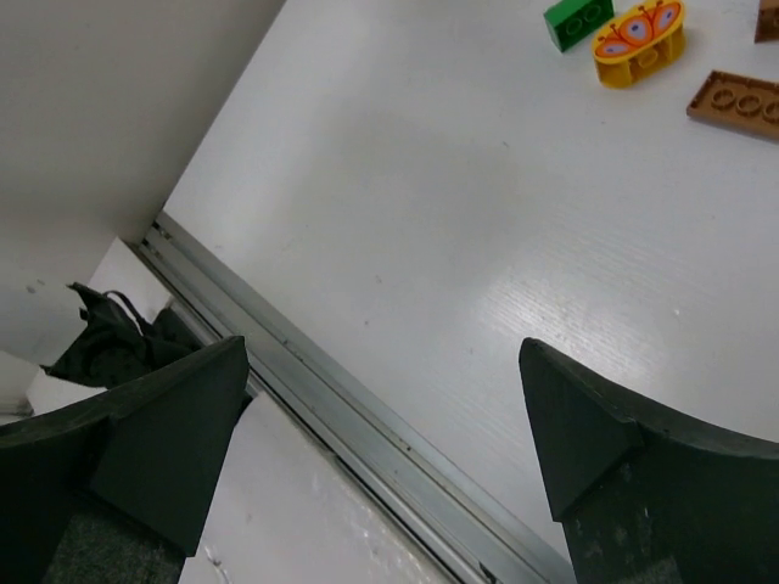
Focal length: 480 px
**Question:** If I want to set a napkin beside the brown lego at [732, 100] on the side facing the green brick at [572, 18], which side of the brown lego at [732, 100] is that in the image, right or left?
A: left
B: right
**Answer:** A

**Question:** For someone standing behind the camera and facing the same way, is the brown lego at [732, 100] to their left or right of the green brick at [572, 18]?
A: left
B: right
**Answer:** B

